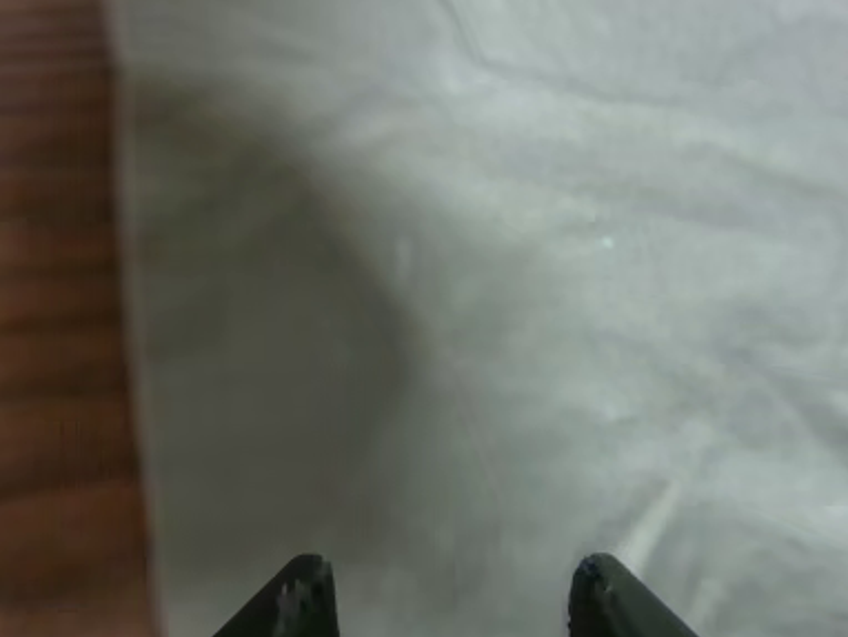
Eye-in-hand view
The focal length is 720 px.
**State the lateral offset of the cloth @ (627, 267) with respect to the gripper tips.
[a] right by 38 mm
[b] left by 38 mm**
[a] right by 38 mm

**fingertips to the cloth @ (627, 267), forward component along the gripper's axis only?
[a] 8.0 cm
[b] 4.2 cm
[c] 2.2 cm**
[a] 8.0 cm

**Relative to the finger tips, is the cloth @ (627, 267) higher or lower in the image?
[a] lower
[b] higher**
[b] higher

